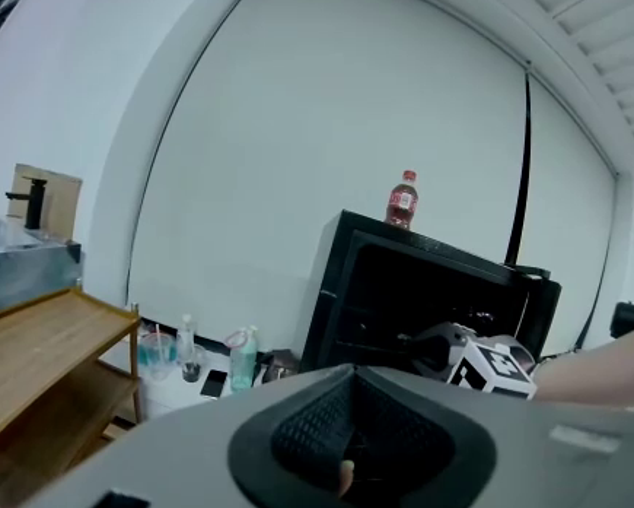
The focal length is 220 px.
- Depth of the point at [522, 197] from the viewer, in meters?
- That's 0.90 m.
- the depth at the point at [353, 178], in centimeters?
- About 82 cm from the camera.
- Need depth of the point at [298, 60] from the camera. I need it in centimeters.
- Somewhere near 78 cm.
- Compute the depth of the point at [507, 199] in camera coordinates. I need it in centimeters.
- Estimated at 89 cm.
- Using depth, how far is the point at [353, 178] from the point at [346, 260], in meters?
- Straight line: 0.63 m.
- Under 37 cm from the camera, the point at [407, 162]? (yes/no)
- No.
